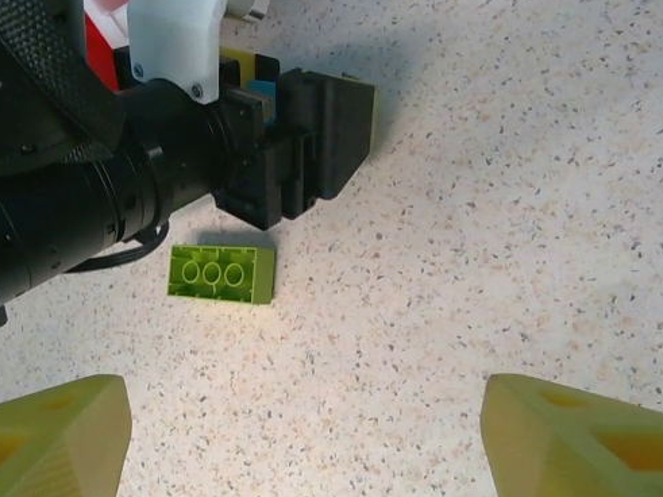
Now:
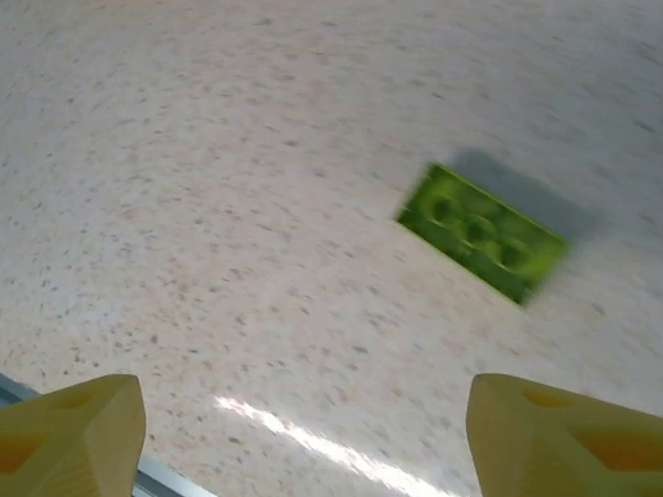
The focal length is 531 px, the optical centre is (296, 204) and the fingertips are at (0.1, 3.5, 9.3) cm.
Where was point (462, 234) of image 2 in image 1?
[206, 279]
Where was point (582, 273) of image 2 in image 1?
[291, 262]
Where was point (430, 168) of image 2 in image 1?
[172, 251]
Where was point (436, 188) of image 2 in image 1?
[185, 261]
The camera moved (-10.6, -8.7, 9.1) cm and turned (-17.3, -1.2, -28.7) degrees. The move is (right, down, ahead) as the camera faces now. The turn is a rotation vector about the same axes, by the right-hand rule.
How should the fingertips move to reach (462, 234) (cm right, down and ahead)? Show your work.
Match in image 1: (206, 279)
Lens distortion: small
Corrected for the turn = (206, 279) rotated by (17.3, 1.2, 28.7) degrees = (230, 73)
Parallax in x = 230 - 462 = -232 px
Pixels from centre = 230 - 296 = -66 px
Depth = (focal length * move right - pixels from centre * move ahead) / parallax = (531 * (-10.6) - (-66) * 9.1) / (-232) = (-5628.6 - (-600.6)) / (-232) = -5028 / (-232) = 21.7 cm
Right of the camera = (x - centre x) * depth / focal length = (462 - 296) * 21.7 / 531 = 6.8 cm
Down from the camera = (y - centre y) * depth / focal length = (234 - 204) * 21.7 / 531 = 1.2 cm
From the fingertips = (right, down, depth) - fingertips = (6.8, 1.2, 21.7) - (0.1, 3.5, 9.3) = (6.7, -2.3, 12.4) cm
Between the fingers? no
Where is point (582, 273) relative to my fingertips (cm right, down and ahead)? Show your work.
Match in image 1: (291, 262)
Lens distortion: small
Corrected for the turn = (291, 262) rotated by (17.3, 1.2, 28.7) degrees = (314, 100)
Parallax in x = 314 - 582 = -268 px
Pixels from centre = 314 - 296 = 18 px
Depth = (focal length * move right - pixels from centre * move ahead) / parallax = (531 * (-10.6) - 18 * 9.1) / (-268) = (-5628.6 - 163.8) / (-268) = -5792.4 / (-268) = 21.6 cm
Right of the camera: about 11.8 cm
Down from the camera: about 2.9 cm
From the fingertips = (right, down, depth) - fingertips = (11.8, 2.9, 21.6) - (0.1, 3.5, 9.3) = (11.7, -0.6, 12.3) cm
Between the fingers? no
